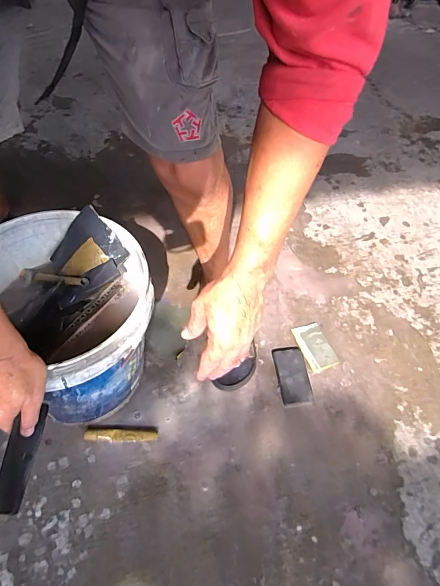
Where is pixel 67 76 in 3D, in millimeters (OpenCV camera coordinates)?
(-620, -883, 1435)

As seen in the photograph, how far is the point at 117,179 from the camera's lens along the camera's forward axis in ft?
3.89

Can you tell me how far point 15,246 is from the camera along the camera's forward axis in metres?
0.64

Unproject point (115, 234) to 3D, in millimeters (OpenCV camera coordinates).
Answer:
(-185, -103, 640)

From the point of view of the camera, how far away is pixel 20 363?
441 millimetres

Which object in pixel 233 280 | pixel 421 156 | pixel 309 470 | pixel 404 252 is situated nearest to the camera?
pixel 233 280

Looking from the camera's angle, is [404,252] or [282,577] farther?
[404,252]

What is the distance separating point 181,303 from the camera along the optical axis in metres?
0.95

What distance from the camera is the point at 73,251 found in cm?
65.1

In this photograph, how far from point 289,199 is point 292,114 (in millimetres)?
84

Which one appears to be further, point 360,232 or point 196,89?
point 360,232

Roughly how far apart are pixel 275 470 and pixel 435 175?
1207mm

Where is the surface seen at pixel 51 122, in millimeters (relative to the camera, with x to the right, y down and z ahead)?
(-621, -627, 1299)

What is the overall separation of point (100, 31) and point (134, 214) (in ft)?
2.12

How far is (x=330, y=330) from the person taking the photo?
94.7 centimetres

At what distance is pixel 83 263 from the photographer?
646 mm

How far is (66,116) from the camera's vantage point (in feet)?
4.36

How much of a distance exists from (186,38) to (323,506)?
800mm

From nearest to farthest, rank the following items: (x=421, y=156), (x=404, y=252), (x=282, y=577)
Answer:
(x=282, y=577)
(x=404, y=252)
(x=421, y=156)

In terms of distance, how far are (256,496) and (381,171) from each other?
1182 millimetres

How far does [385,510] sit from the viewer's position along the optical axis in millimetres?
733

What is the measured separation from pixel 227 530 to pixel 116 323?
16.25 inches
